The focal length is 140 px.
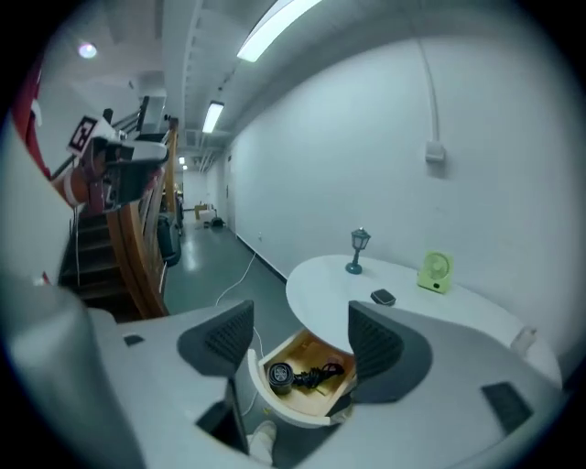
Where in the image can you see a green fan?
(435, 273)

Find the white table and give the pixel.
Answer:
(431, 312)

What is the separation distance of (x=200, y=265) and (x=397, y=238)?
7.439 feet

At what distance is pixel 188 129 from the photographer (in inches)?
80.31

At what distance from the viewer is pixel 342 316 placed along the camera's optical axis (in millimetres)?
341

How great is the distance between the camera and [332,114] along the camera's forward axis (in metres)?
0.831

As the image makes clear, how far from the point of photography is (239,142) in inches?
91.16

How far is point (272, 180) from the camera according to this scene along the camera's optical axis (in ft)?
5.093

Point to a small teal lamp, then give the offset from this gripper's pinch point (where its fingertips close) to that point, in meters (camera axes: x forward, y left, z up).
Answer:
[358,246], offset (0.427, -0.265, -0.011)

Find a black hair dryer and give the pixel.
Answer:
[281,376]

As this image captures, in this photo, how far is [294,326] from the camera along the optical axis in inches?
43.64

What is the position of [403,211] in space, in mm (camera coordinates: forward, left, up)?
(615, -569, 106)

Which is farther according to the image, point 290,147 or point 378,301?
point 290,147

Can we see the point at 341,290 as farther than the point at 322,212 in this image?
No

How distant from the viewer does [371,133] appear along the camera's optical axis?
2.179 feet

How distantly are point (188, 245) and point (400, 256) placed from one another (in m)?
3.034

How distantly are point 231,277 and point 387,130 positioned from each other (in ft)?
6.804

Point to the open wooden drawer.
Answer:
(308,409)

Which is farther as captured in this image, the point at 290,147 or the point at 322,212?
the point at 290,147

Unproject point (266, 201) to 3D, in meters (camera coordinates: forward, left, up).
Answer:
(1.699, 0.367, 0.383)

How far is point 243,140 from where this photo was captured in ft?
7.149

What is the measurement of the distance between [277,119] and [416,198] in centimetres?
160.8
